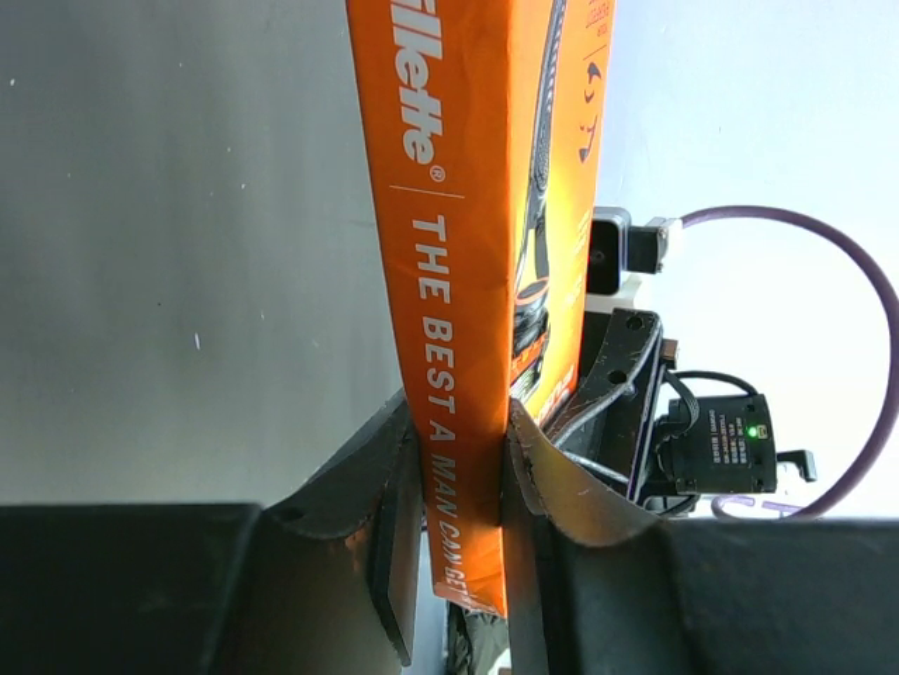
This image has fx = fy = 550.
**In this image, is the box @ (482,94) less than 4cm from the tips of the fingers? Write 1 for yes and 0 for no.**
0

